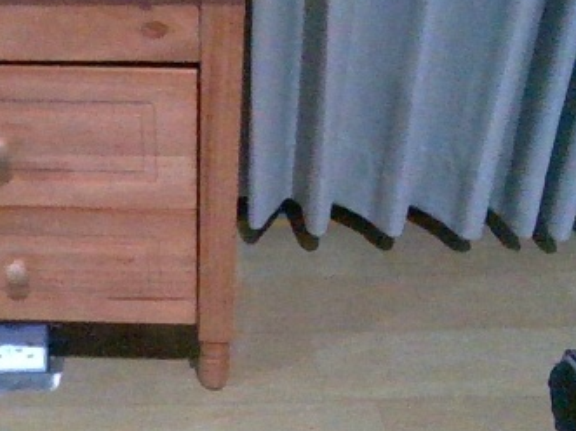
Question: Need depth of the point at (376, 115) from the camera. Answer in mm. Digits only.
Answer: 1002

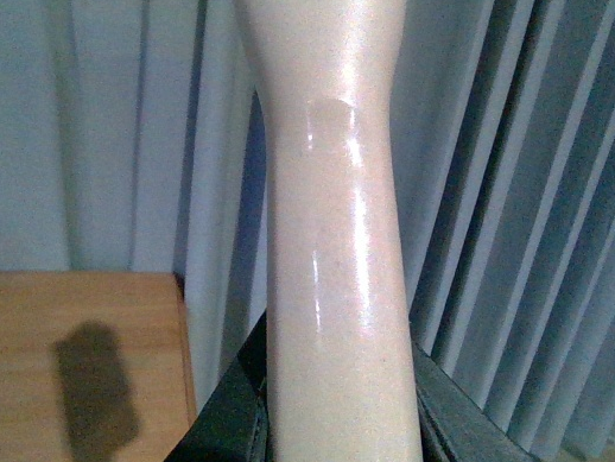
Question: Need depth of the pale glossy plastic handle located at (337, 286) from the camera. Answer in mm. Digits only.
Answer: 72

